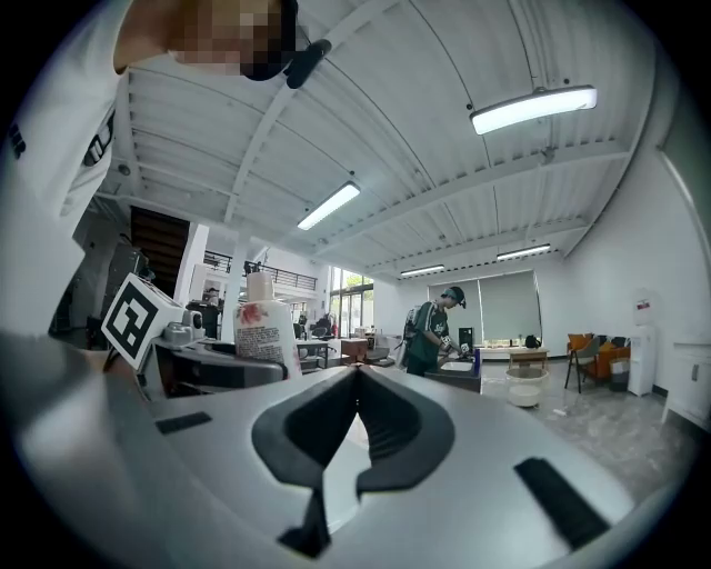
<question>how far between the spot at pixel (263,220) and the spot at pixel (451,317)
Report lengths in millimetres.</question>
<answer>About 5844 mm.</answer>
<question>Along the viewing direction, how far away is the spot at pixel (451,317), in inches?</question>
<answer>About 200.9 in.</answer>
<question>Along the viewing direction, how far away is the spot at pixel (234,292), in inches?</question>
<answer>About 99.6 in.</answer>
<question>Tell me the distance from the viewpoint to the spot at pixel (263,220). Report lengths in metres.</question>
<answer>About 2.842 m.</answer>
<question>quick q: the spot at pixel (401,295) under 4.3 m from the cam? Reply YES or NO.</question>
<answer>NO.</answer>
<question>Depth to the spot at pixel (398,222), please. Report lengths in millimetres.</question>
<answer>About 2862 mm.</answer>
